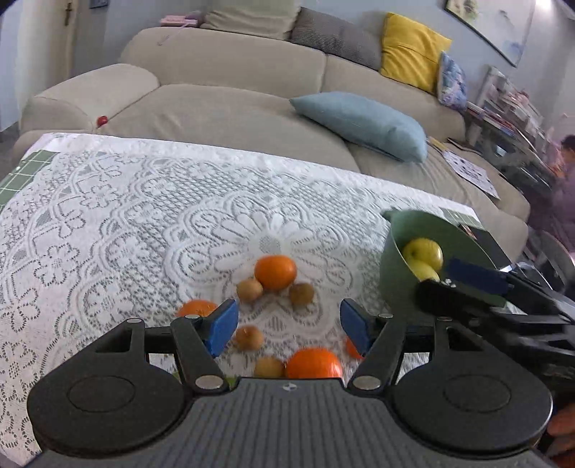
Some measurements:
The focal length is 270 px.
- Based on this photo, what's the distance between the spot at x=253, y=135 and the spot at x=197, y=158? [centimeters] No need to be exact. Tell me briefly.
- 20 cm or so.
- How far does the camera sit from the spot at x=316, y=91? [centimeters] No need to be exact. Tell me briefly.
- 111 cm from the camera.
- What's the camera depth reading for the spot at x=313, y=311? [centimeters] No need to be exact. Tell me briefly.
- It's 28 cm away.
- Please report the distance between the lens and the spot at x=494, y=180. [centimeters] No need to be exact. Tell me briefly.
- 101 cm, roughly.
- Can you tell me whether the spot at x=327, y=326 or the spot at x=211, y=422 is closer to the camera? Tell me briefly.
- The spot at x=211, y=422, I think.
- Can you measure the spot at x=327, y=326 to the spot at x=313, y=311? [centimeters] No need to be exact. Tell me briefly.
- That's roughly 2 cm.
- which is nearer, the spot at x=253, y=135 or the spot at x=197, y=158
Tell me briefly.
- That's the spot at x=197, y=158.
